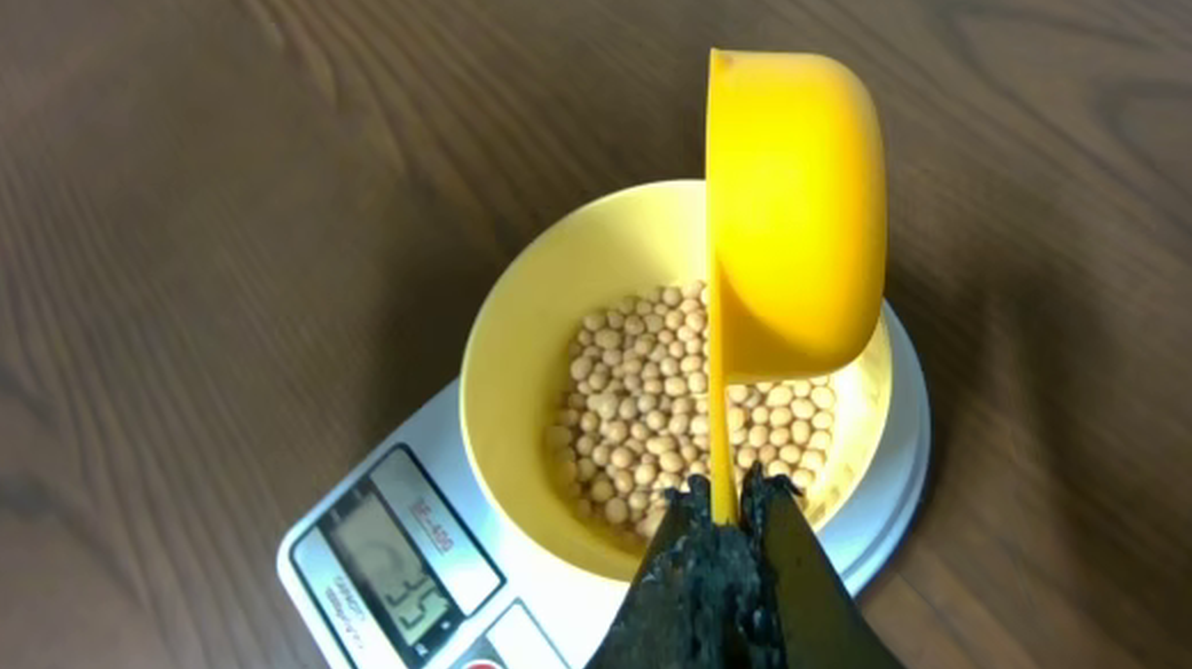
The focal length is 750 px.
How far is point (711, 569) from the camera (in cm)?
7.8
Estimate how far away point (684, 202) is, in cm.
23.0
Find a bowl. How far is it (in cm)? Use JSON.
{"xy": [620, 250], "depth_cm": 24.1}
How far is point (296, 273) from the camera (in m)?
0.339
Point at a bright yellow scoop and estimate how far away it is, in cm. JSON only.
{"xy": [794, 147], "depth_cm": 10.5}
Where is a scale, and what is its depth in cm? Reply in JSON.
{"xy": [448, 612], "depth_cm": 24.0}
